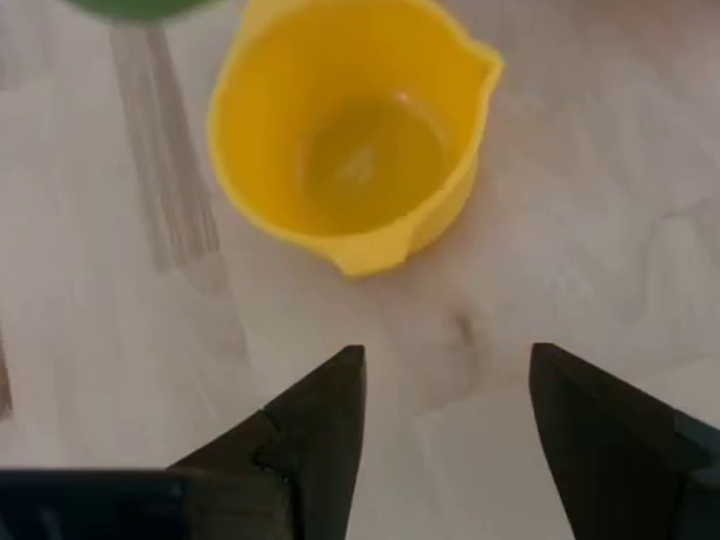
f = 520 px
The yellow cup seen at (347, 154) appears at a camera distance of 0.179 m.
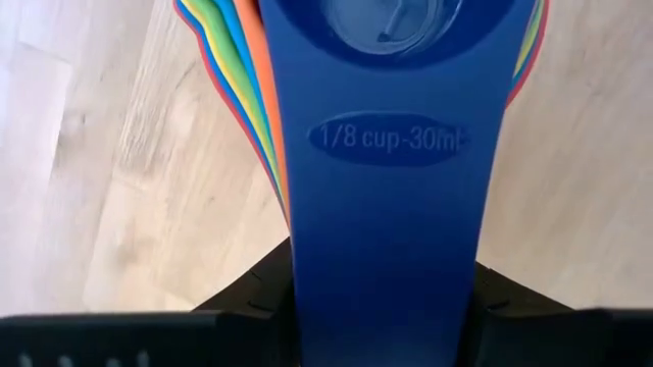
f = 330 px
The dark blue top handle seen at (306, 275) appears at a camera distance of 0.064 m.
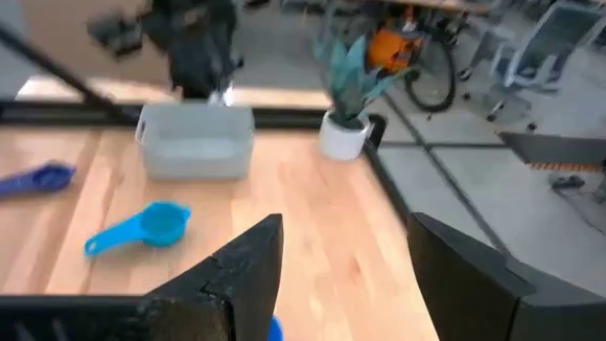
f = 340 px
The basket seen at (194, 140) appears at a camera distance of 0.667 m.
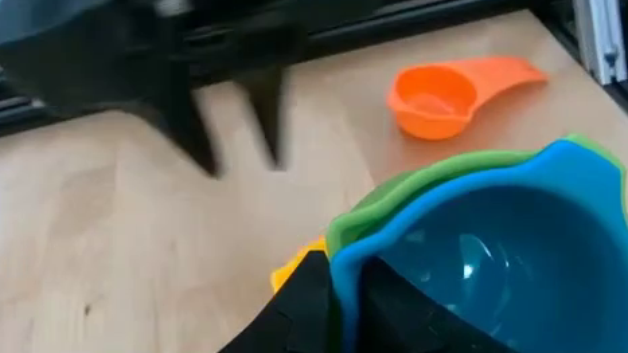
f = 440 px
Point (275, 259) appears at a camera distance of 0.270 m.
